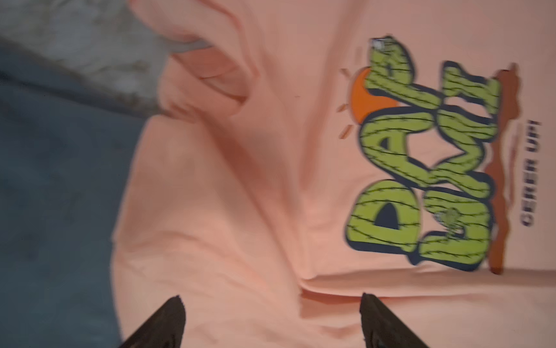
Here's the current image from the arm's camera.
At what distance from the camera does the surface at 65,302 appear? Roughly 14.1 centimetres
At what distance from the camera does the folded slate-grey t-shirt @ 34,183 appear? Roughly 13.9 centimetres
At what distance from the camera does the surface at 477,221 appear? Roughly 22.1 centimetres
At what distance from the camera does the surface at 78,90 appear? Roughly 16.4 centimetres
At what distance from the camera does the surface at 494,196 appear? Roughly 22.7 centimetres
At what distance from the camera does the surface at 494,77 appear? Roughly 23.7 centimetres
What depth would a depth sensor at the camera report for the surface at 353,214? Roughly 20.0 centimetres
